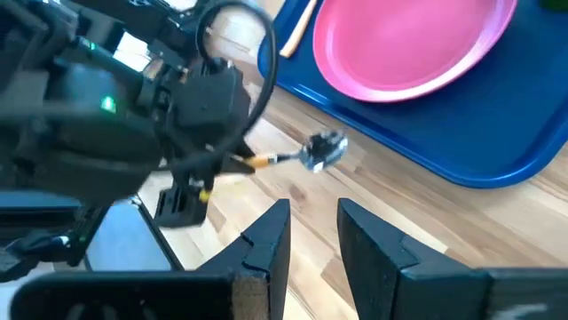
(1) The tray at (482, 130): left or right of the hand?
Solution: Right
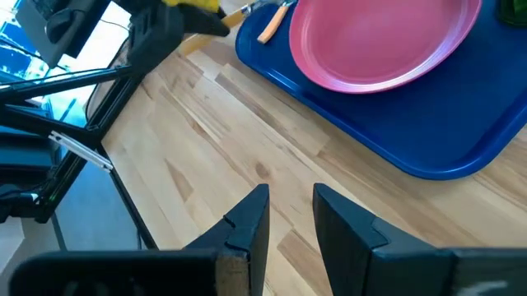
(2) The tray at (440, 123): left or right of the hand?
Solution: Right
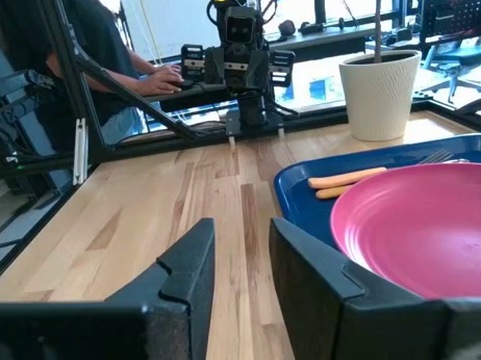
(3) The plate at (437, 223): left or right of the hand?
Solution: Right
